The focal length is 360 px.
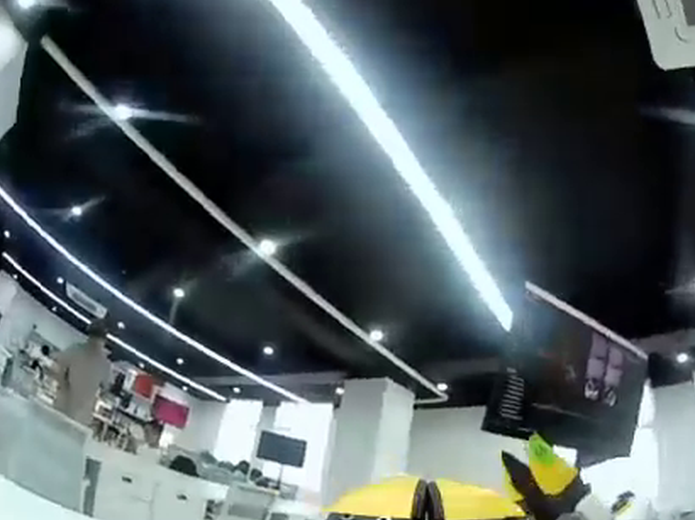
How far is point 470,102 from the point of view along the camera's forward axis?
1.84 m

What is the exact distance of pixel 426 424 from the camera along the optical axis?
16.030 ft

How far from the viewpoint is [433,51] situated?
1.69 meters

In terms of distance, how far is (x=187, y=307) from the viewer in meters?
4.56

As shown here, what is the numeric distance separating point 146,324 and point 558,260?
5897 mm

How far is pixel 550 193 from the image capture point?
2.09 m

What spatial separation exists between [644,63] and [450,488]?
2.28m

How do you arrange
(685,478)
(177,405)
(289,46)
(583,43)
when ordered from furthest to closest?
(177,405) → (685,478) → (289,46) → (583,43)

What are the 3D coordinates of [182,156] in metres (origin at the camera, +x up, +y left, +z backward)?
(0.876, 1.396, -2.678)

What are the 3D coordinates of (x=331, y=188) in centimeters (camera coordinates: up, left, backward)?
(52.3, 12.8, -261.2)

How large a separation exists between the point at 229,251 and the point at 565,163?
9.979 ft

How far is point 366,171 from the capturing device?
2433mm

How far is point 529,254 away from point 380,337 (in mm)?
1934

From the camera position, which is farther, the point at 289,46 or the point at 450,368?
the point at 450,368

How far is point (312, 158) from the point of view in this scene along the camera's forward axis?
8.044ft

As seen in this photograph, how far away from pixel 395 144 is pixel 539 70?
0.93 metres

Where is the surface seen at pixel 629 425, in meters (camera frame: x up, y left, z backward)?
(-0.476, -0.816, -0.725)

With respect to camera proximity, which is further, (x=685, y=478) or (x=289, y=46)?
(x=685, y=478)

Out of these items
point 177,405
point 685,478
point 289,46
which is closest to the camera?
point 289,46

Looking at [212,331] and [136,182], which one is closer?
[136,182]

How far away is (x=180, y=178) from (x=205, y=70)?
82.0 cm

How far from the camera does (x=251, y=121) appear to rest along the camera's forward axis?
7.634 ft

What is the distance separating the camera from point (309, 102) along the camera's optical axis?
2141 millimetres
